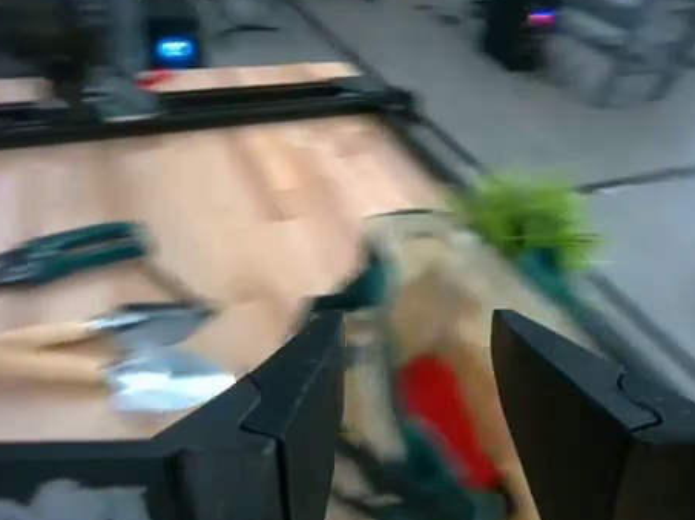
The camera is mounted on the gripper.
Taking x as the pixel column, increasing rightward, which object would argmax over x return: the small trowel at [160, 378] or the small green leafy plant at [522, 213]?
the small green leafy plant
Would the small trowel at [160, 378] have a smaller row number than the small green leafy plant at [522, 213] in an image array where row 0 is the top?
no
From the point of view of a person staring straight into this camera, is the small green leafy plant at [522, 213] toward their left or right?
left
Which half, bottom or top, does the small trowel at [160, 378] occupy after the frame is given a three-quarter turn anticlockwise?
top
